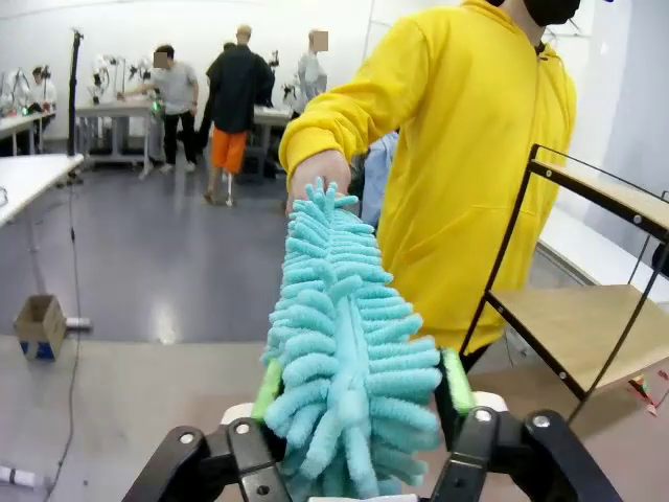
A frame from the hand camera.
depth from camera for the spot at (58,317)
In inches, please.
60.6 in
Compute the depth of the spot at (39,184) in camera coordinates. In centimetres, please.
100.5 cm
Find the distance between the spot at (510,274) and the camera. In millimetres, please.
729 mm
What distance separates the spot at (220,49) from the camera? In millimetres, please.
4876 mm
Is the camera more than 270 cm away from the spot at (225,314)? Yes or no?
No
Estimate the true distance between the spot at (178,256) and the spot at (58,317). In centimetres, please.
111.2 cm
